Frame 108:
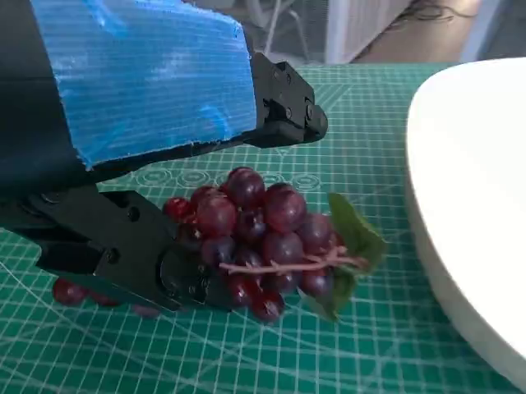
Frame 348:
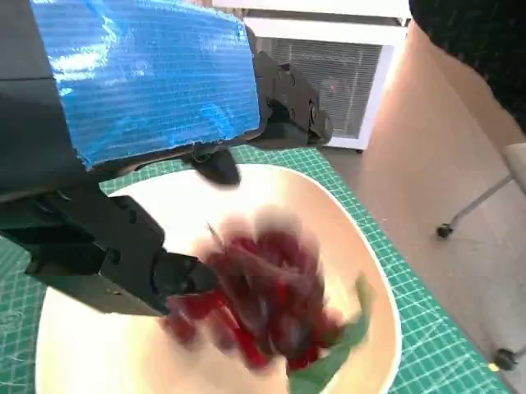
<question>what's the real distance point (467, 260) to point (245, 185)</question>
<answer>118.3 centimeters</answer>
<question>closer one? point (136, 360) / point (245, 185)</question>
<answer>point (136, 360)</answer>
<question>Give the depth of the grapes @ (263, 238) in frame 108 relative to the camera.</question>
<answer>14.0 centimeters</answer>
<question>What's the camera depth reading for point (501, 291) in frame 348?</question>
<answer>109.1 centimeters</answer>
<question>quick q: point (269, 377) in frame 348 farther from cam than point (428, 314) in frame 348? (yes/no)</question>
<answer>no</answer>
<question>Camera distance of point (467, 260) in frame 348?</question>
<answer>118.1 centimeters</answer>
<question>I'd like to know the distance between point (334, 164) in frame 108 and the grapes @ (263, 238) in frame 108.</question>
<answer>13.0 centimeters</answer>
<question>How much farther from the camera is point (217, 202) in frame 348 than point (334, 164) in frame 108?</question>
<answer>7.7 centimeters</answer>
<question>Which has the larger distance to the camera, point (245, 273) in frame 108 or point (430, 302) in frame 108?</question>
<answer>point (430, 302) in frame 108</answer>
